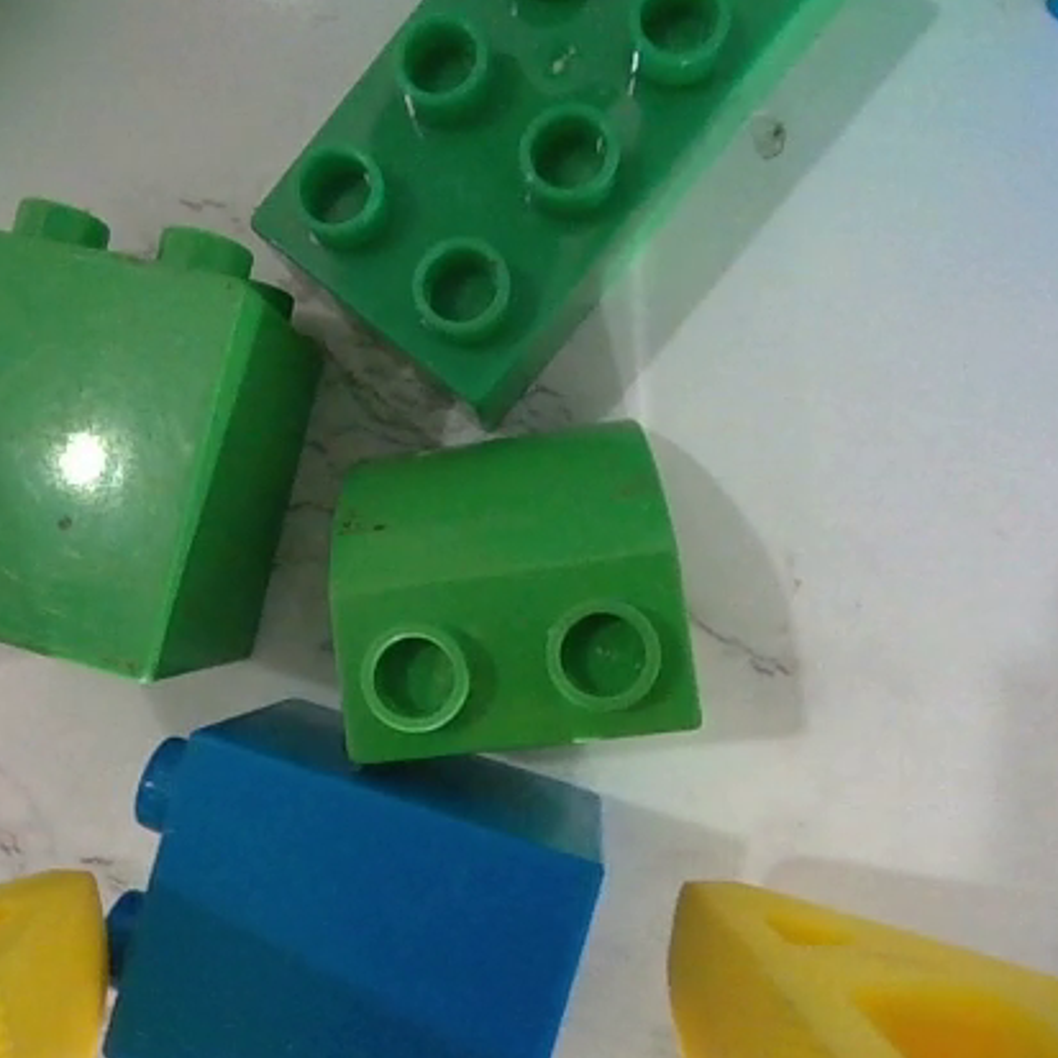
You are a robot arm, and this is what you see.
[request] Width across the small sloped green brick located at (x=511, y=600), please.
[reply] around 3 centimeters
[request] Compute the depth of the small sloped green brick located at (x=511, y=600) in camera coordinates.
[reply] around 9 centimeters
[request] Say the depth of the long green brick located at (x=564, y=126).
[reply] around 10 centimeters
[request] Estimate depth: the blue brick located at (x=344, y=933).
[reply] around 9 centimeters
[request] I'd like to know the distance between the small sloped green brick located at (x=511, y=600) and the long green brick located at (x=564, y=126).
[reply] around 5 centimeters
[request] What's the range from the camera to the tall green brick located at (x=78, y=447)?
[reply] around 9 centimeters
